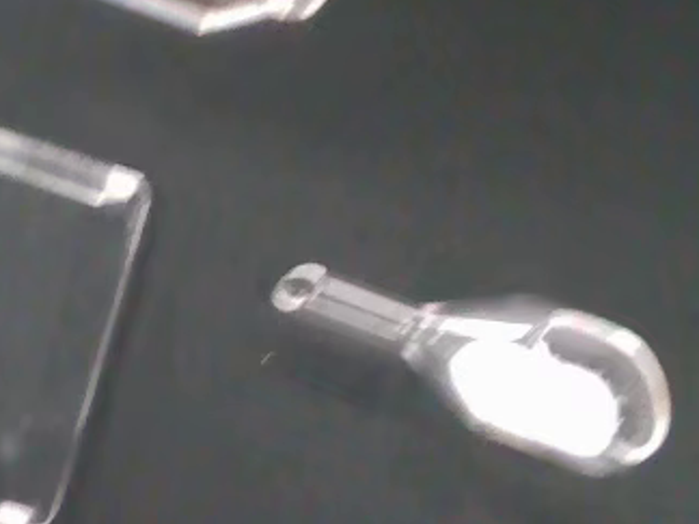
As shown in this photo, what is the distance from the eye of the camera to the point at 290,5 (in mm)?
151

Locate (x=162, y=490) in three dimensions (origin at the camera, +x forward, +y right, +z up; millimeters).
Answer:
(312, -44, -54)

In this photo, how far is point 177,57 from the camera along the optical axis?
368mm

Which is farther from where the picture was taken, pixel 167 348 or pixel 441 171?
pixel 441 171

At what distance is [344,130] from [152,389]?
3.95 inches

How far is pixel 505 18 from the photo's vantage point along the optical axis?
0.418 metres

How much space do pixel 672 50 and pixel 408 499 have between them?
0.613ft

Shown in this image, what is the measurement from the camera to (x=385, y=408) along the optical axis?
0.343 m

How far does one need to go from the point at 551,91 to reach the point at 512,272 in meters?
0.068

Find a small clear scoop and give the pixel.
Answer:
(508, 374)

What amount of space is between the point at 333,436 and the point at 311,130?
91 millimetres

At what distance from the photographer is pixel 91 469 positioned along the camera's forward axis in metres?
0.308

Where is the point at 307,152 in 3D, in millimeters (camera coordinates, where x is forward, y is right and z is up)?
(370, -12, 31)

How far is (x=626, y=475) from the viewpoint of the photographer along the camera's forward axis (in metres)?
0.361

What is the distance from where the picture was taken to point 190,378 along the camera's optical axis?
1.073ft

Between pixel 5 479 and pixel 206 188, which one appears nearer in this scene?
pixel 5 479

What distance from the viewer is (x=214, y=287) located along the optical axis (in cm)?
34.0

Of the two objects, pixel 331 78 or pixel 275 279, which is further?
pixel 331 78
